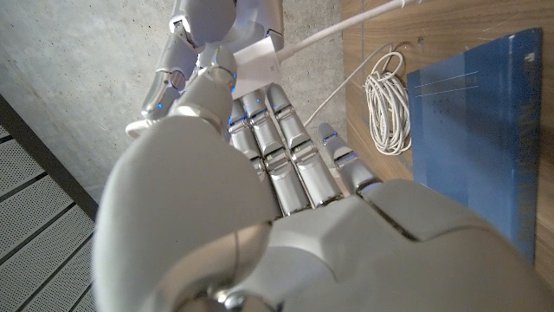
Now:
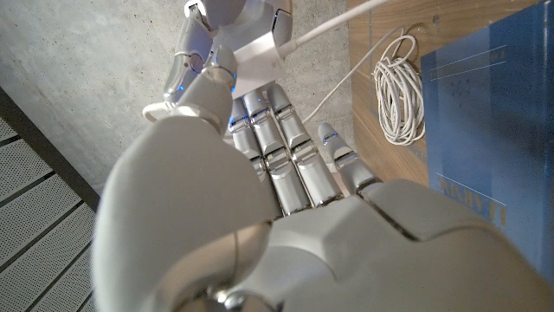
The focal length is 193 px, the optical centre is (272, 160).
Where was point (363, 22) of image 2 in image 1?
[357, 35]
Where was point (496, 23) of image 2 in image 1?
[471, 50]
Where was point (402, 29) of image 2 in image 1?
[390, 46]
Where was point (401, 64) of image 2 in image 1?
[389, 79]
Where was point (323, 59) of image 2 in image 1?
[318, 68]
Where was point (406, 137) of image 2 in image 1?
[394, 147]
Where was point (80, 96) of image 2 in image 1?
[76, 98]
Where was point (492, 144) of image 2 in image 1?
[468, 159]
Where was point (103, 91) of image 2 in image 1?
[99, 93]
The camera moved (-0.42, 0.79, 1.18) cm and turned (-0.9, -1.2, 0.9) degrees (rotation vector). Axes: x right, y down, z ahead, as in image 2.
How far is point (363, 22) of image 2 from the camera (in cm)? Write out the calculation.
In image 1: (357, 35)
Lens distortion: small, but non-square pixels can throw off triangulation
Estimated depth ≈ 55.7 cm
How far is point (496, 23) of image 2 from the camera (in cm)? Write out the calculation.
In image 1: (471, 50)
Lens distortion: small, but non-square pixels can throw off triangulation
Estimated depth ≈ 18.4 cm
